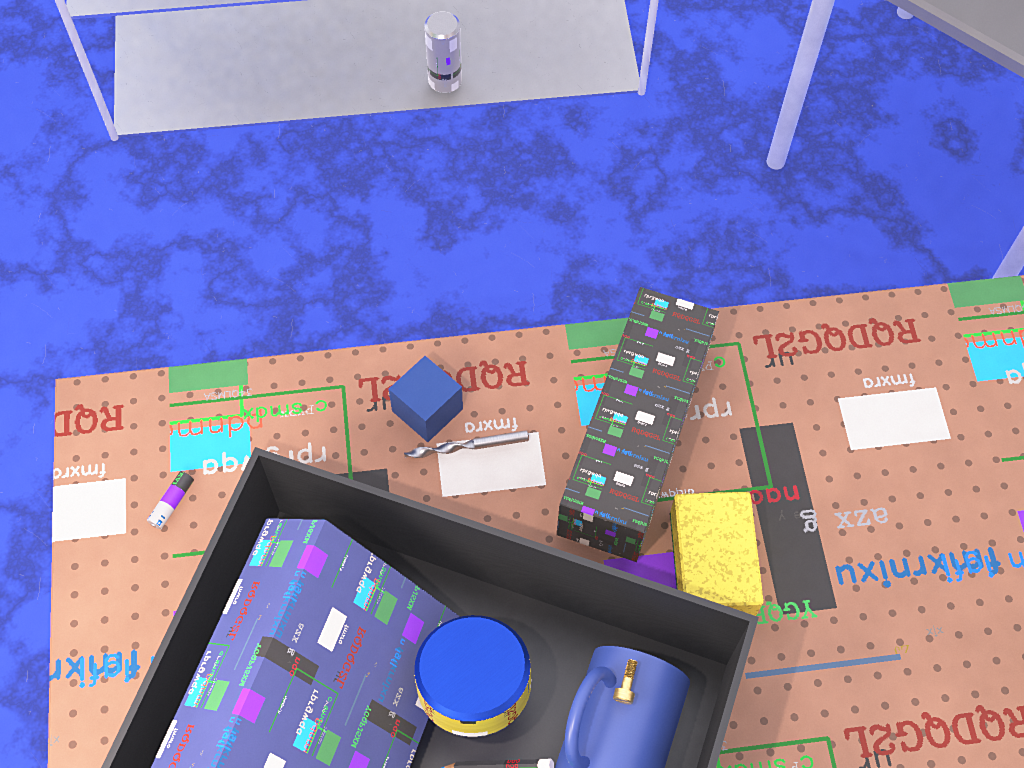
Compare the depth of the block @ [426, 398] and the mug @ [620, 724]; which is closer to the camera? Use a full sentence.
Of the block @ [426, 398] and the mug @ [620, 724], the lower depth value goes to the mug.
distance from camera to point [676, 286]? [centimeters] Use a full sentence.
The camera's distance to point [676, 286] comes out to 206.5 cm.
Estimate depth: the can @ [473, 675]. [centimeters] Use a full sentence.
From the look of it, the can @ [473, 675] is 102.4 cm from the camera.
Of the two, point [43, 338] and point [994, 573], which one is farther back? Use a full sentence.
Between point [43, 338] and point [994, 573], the object deeper in the scene is point [43, 338].
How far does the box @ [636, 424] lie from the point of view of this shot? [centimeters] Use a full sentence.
Along the camera's viewing axis, the box @ [636, 424] is 115.1 cm out.
